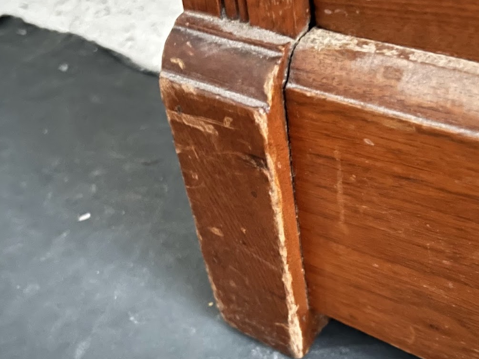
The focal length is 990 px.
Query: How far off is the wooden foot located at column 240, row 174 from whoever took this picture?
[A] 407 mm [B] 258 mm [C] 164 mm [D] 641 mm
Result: [A] 407 mm
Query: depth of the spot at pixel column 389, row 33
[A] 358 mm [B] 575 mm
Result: [A] 358 mm
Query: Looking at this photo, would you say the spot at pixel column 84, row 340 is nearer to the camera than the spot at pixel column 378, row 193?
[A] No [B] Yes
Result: [A] No
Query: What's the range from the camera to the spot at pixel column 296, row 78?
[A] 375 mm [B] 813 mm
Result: [A] 375 mm
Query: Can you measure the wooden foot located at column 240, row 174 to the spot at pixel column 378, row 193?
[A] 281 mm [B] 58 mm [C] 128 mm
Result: [B] 58 mm
